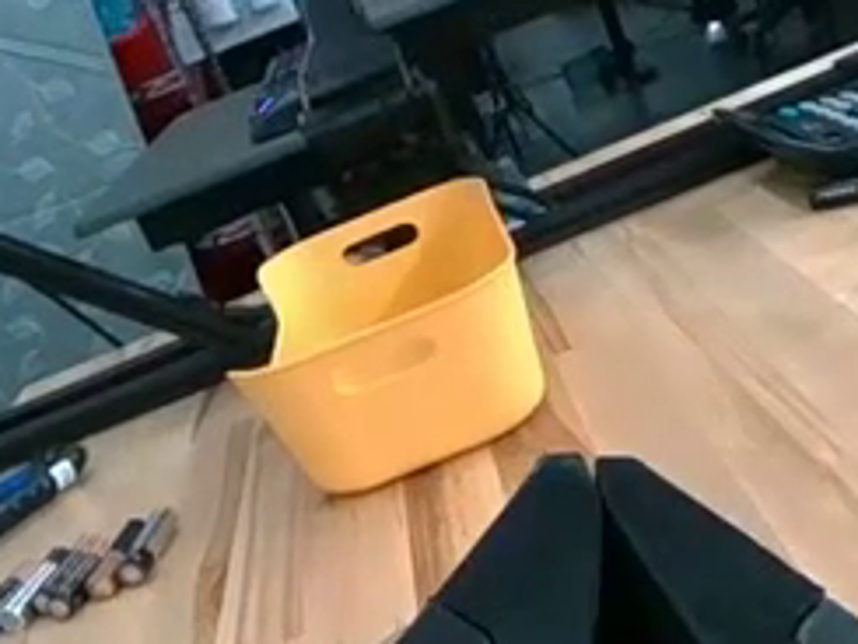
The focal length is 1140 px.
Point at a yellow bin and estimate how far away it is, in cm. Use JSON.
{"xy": [400, 379], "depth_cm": 51.0}
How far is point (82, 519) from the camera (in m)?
0.636
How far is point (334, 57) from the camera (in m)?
0.718
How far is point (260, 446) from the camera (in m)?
0.638
